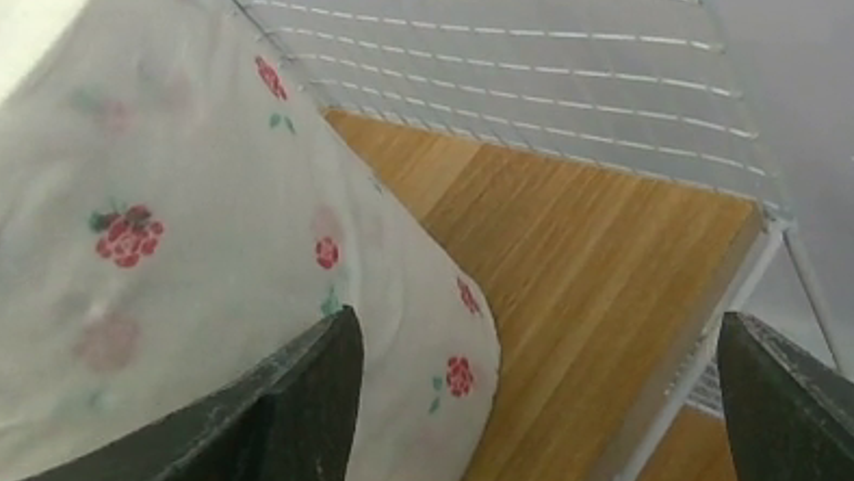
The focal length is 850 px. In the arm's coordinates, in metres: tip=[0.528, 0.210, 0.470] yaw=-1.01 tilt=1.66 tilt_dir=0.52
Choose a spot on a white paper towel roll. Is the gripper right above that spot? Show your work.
White paper towel roll: pixel (109, 204)
Where the gripper would land: (611, 432)
Error right in the image ≈ -0.039 m
Error up in the image ≈ -0.006 m, ignoring height (the point only appears above the landing spot because of the viewpoint)
Image right, in the arm's axes = (cos(yaw), sin(yaw)) = (cos(-1.01), sin(-1.01)) = (0.532, -0.847)
Image up, in the arm's axes = (-sin(yaw), cos(yaw)) = (0.847, 0.532)
Move = error right × image right + error up × image up = -0.039 × (0.532, -0.847) + (-0.006) × (0.847, 0.532) = (-0.026, 0.030) m
New position = tip + move = (0.528, 0.210) + (-0.026, 0.030) = (0.502, 0.240) m
Distance to move = √((-0.026)² + 0.030²) = 0.040 m
Lined up (within 0.02 m)? 0.040 ≥ 0.02, so no
